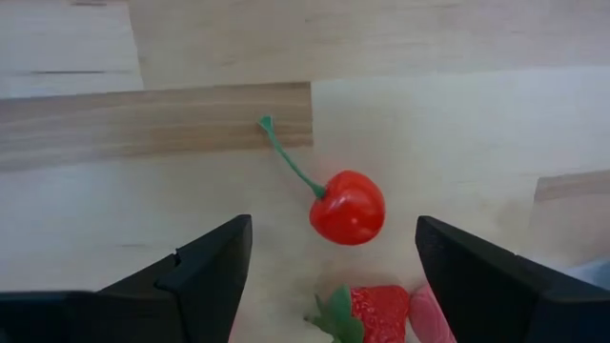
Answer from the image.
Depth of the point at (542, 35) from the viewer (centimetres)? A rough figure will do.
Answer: 11 cm
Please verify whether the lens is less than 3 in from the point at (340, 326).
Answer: No
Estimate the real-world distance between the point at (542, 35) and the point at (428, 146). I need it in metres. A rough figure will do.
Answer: 0.05 m
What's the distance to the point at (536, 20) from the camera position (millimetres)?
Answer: 106 mm
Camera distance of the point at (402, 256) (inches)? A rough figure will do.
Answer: 5 in
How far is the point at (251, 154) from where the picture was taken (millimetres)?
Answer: 107 mm
